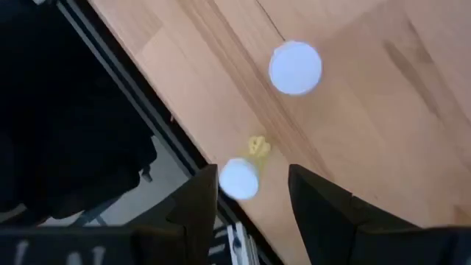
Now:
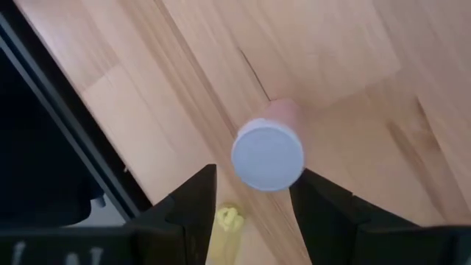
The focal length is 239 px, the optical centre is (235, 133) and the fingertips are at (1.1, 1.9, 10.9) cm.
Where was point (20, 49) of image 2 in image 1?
[92, 32]
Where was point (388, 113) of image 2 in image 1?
[384, 34]
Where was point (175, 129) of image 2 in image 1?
[210, 77]
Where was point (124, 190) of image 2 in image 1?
[175, 136]
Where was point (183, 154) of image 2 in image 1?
[219, 99]
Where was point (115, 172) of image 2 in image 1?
[165, 121]
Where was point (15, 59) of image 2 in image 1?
[86, 39]
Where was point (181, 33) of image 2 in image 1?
out of view
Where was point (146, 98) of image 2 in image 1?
[185, 52]
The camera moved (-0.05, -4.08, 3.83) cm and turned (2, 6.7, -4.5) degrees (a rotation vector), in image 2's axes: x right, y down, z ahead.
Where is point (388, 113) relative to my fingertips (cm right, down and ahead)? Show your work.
Match in image 1: (384, 34)
Lens distortion: small
With the camera's turn undone = (384, 34) rotated by (-2, -6.7, 4.5) degrees = (352, 59)
Disparity in y = 59 - 113 = -54 px
Pixels from centre = 59 - 133 = -74 px
Depth = (focal length * move down - pixels from centre * move ahead) / disparity = (239 * (-4.08) - (-74) * 3.83) / (-54) = (-975.12 - (-283.42)) / (-54) = -691.7 / (-54) = 12.8 cm
Right of the camera = (x - centre x) * depth / focal length = (388 - 235) * 12.8 / 239 = 8.2 cm
Down from the camera = (y - centre y) * depth / focal length = (113 - 133) * 12.8 / 239 = -1.1 cm
From the fingertips = (right, down, depth) - fingertips = (8.2, -1.1, 12.8) - (1.1, 1.9, 10.9) = (7.1, -3.0, 1.9) cm
Between the fingers? no
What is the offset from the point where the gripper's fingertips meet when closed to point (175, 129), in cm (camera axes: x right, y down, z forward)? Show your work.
Match in image 1: (210, 77)
Lens distortion: small
With the camera's turn undone = (210, 77) rotated by (-2, -6.7, 4.5) degrees = (186, 82)
Disparity in y = 82 - 129 = -47 px
Pixels from centre = 82 - 133 = -51 px
Depth = (focal length * move down - pixels from centre * move ahead) / disparity = (239 * (-4.08) - (-51) * 3.83) / (-47) = (-975.12 - (-195.33)) / (-47) = -779.79 / (-47) = 16.6 cm
Right of the camera = (x - centre x) * depth / focal length = (175 - 235) * 16.6 / 239 = -4.2 cm
Down from the camera = (y - centre y) * depth / focal length = (129 - 133) * 16.6 / 239 = -0.3 cm
From the fingertips = (right, down, depth) - fingertips = (-4.2, -0.3, 16.6) - (1.1, 1.9, 10.9) = (-5.3, -2.2, 5.7) cm
Between the fingers? no
